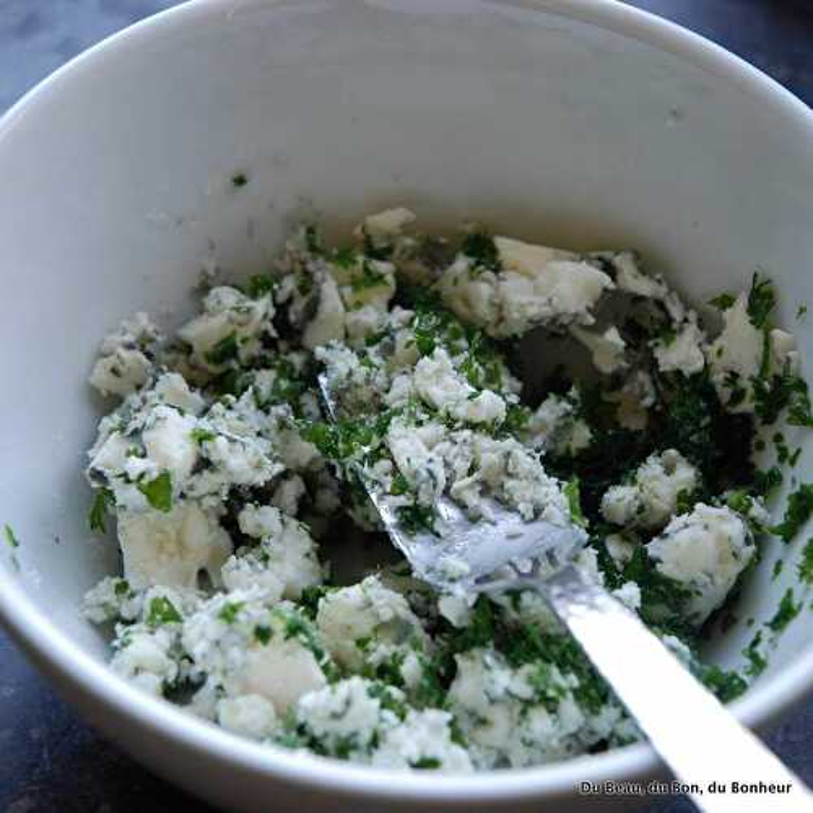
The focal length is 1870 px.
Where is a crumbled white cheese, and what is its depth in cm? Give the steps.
Position in the image: (524, 290)
Edge pixels: (439, 291), (612, 286)
Span in pixels = √((612 − 439)² + (291 − 286)²) = 173 px
True span ≈ 2.6 cm
Depth = focal length × true span / span in pixels = 1870 × 2.6 / 173 = 28.1 cm
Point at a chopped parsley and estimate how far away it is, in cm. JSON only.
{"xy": [760, 301], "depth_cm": 26.7}
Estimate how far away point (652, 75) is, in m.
0.270
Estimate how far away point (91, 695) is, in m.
0.209
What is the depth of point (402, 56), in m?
0.278
